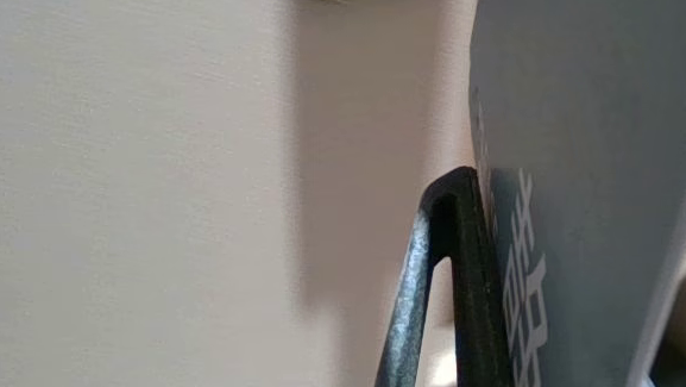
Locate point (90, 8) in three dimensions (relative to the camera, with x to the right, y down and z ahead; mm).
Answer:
(-80, -58, 257)

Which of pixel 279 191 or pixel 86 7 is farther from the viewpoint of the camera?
pixel 279 191

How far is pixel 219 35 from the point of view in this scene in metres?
0.285

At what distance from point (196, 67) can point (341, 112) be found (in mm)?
70

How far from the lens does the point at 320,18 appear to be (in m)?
0.302

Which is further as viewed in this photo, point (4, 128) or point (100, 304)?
point (100, 304)

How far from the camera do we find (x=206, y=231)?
0.326 metres

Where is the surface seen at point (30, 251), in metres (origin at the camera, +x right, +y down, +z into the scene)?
(-0.112, 0.021, 0.289)

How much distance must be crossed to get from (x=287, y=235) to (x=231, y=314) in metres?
0.045

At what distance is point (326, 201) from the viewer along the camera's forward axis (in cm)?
35.5

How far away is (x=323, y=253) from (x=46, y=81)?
15.3cm

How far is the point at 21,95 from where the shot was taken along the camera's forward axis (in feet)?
0.852

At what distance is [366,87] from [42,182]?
133 mm

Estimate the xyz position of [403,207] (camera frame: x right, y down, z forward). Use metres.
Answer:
(0.030, 0.007, 0.385)

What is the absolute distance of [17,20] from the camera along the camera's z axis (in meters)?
0.248

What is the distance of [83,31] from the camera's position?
0.260 m

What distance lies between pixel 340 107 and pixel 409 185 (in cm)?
6.6

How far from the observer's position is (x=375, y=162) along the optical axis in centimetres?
35.7

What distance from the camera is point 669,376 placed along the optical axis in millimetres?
1078

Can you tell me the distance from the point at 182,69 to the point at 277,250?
0.334 ft
